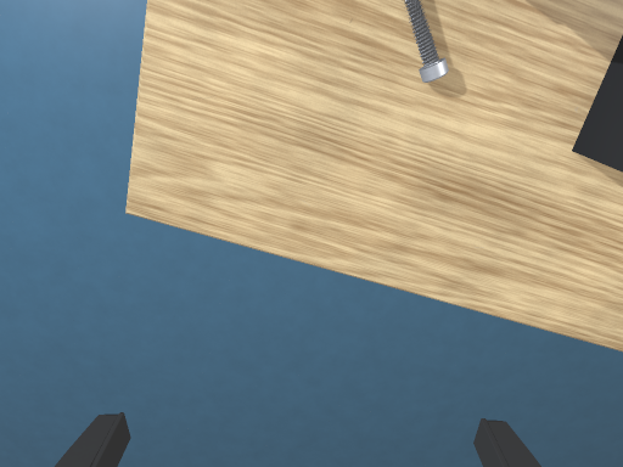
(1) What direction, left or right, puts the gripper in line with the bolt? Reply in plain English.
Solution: To bring the tool in line with the bolt, nudge it right.
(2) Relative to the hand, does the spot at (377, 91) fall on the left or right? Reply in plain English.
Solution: To bring the tool in line with the spot at (377, 91), nudge it right.
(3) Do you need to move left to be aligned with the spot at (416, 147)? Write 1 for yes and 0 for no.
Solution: 0
